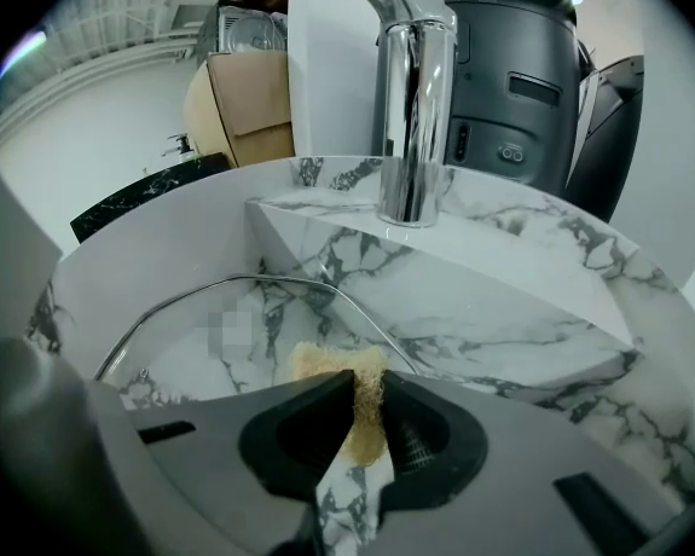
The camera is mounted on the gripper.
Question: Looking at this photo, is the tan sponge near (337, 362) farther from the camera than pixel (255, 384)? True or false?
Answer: False

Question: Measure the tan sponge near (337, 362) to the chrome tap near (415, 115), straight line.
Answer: Approximately 158 mm

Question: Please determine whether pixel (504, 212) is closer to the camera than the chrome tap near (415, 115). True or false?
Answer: False

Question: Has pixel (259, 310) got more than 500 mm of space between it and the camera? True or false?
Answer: False

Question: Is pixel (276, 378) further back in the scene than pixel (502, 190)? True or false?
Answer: True

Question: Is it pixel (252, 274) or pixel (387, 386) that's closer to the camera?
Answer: Pixel (387, 386)

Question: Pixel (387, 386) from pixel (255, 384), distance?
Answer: Approximately 141 mm

